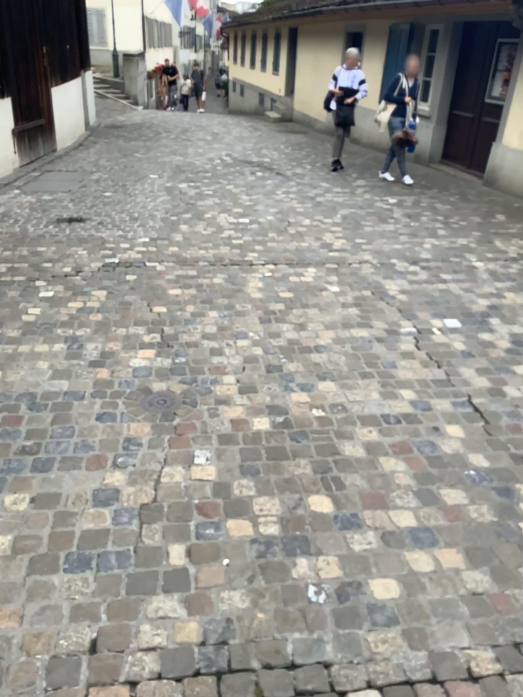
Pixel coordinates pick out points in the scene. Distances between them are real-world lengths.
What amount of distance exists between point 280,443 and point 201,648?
39.4 inches

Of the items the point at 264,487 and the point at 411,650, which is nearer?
the point at 411,650

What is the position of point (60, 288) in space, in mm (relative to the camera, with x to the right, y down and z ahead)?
(-1358, -354, 3854)

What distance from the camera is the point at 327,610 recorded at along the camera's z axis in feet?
5.61

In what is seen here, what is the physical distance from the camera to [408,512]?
2125 mm

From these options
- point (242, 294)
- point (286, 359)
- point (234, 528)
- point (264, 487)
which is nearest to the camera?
point (234, 528)

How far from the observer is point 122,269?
423 cm

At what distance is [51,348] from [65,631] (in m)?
1.80

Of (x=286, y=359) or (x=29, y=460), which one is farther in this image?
(x=286, y=359)

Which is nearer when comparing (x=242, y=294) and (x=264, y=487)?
(x=264, y=487)

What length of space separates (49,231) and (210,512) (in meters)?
3.71

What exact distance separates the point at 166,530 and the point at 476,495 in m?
1.20

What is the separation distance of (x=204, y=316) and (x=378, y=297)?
127cm

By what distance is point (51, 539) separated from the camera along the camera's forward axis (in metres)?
1.88

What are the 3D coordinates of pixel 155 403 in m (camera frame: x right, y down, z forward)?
(-0.49, 0.29, 2.66)

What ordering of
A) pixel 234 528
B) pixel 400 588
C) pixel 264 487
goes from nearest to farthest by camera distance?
pixel 400 588 → pixel 234 528 → pixel 264 487

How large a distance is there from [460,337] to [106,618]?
2625 mm

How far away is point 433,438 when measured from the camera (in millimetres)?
2551

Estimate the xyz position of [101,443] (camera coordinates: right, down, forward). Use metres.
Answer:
(-0.66, 0.43, 2.37)

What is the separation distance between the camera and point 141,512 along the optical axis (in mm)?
2031

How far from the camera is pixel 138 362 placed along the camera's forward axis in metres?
3.00

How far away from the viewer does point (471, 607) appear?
1.75 m

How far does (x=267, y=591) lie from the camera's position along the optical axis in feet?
5.77
